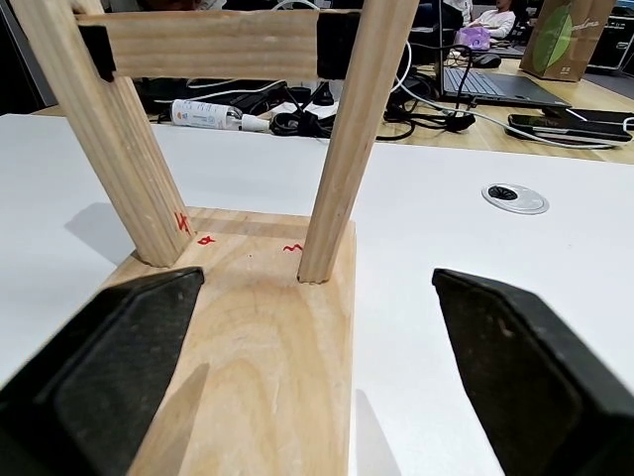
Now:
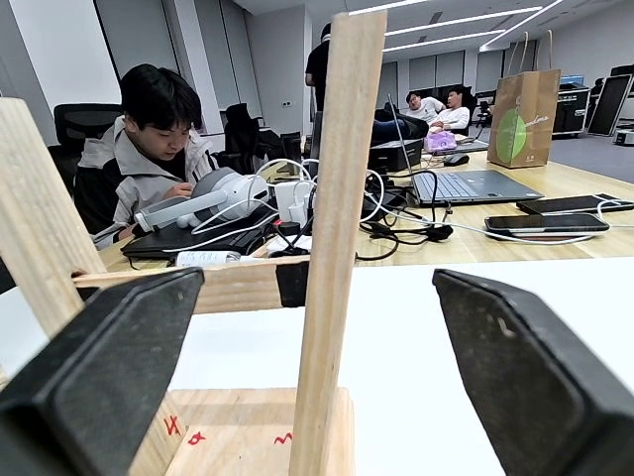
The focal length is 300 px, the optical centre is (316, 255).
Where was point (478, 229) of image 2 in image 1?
[501, 122]
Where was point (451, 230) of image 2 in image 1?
[472, 120]
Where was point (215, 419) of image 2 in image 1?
[224, 229]
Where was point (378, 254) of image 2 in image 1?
[392, 135]
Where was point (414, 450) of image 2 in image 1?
[410, 277]
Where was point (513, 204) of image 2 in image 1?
[539, 110]
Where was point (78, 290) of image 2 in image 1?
[81, 29]
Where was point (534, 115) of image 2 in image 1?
[585, 18]
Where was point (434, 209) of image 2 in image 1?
[457, 102]
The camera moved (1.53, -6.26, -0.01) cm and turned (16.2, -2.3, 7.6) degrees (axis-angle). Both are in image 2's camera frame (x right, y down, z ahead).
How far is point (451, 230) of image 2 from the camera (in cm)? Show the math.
Same point in image 1: (472, 120)
Lens distortion: small
With the camera's turn undone = (472, 120) rotated by (-16.2, 2.3, -7.6) degrees = (460, 193)
Shift in y = 193 − 230 = -37 px
Pixels from centre = 193 − 255 = -62 px
Depth = (focal length × move down − pixels from centre × move ahead) / shift = (300 × (-6.26) − (-62) × (-0.01)) / (-37) = (-1878 − 0.62) / (-37) = -1878.62 / (-37) = 50.8 cm
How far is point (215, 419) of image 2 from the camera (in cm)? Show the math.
Same point in image 1: (224, 229)
Lens distortion: small
With the camera's turn undone = (224, 229) rotated by (-16.2, 2.3, -7.6) degrees = (238, 326)
Shift in y = 326 − 419 = -93 px
Pixels from centre = 326 − 255 = 71 px
Depth = (focal length × move down − pixels from centre × move ahead) / shift = (300 × (-6.26) − 71 × (-0.01)) / (-93) = (-1878 − (-0.71)) / (-93) = -1877.29 / (-93) = 20.2 cm
